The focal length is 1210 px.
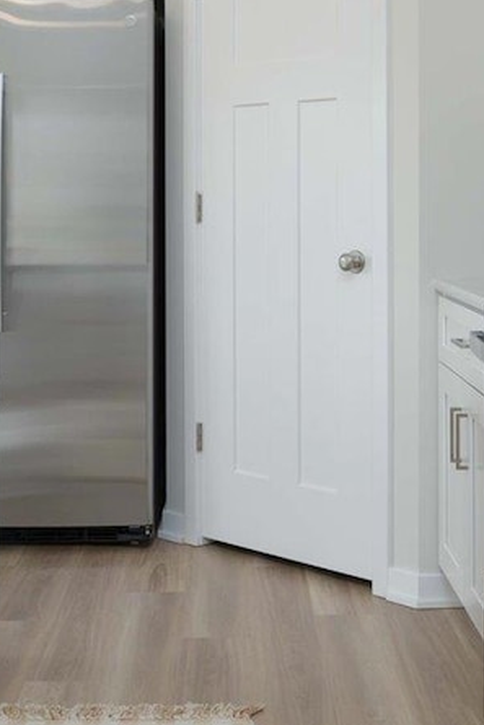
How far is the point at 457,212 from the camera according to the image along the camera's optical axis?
132 inches

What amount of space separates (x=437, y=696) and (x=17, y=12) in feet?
7.91

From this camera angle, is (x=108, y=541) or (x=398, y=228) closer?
(x=398, y=228)

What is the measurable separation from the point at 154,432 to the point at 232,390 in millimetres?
301

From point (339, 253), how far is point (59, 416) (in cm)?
108

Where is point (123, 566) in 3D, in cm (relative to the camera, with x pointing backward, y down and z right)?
(-378, 61, -36)

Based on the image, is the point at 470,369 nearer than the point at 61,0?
Yes

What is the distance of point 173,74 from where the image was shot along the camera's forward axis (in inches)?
153

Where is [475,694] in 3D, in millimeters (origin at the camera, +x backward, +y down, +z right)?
(-2803, 729, 517)

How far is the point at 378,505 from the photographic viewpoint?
3.49 metres

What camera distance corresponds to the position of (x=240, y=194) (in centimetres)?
375

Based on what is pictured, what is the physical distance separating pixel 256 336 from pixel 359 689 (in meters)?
1.25

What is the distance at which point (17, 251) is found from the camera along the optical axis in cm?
387

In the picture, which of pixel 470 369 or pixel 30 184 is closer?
pixel 470 369

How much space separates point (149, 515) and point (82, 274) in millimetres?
796

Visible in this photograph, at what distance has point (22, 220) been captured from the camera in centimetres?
386

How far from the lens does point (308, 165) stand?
3567 millimetres

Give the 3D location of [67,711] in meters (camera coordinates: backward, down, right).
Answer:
(-2.69, 0.74, -0.37)

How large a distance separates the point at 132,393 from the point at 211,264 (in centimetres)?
48

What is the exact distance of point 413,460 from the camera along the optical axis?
11.3 feet

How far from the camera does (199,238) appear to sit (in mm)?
3855
